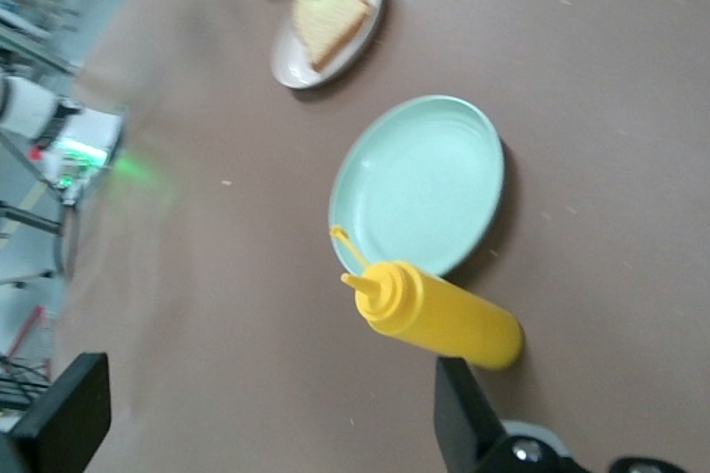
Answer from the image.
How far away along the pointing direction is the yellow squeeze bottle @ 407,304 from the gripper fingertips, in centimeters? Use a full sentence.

Counting only the direction the gripper points, the yellow squeeze bottle @ 407,304 is ahead of the jaw tips by 16.7 cm.

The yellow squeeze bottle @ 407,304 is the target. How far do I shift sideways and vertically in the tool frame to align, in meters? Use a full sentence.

The sideways and vertical offset from the gripper's axis to the yellow squeeze bottle @ 407,304 is 0.069 m right and 0.043 m down.

